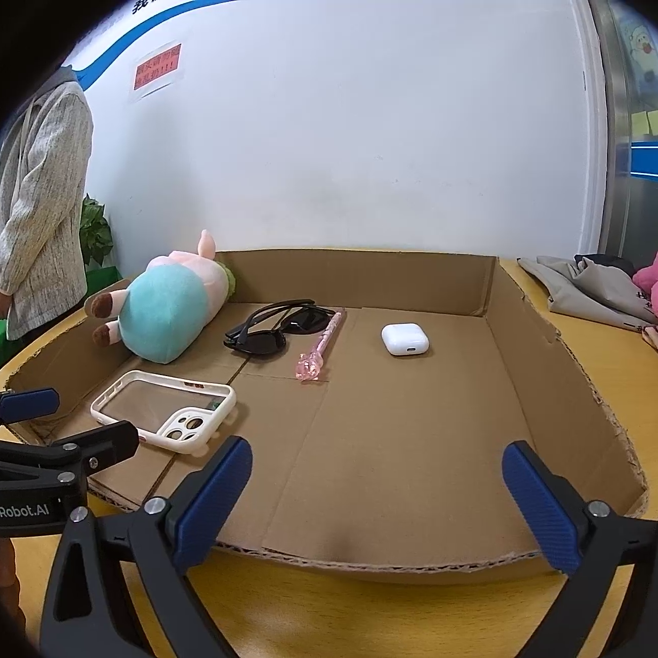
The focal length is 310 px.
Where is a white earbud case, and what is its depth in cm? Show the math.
Pixel: (405, 339)
Opposite edges: (382, 341), (428, 338)
Size in pixels = √((428 - 382)² + (341 - 338)²) = 46 px
Physical size ≈ 4.5 cm
Distance from the camera = focal length × physical size / size in pixels = 310 × 4.5 / 46 = 30.3 cm
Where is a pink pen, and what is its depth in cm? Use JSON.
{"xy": [322, 350], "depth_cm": 30.5}
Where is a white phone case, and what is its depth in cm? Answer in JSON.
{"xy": [165, 410], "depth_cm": 22.2}
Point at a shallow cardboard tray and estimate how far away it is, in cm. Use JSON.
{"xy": [527, 324], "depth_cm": 24.6}
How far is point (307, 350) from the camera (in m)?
0.32
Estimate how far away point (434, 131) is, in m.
0.66
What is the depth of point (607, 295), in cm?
44.0
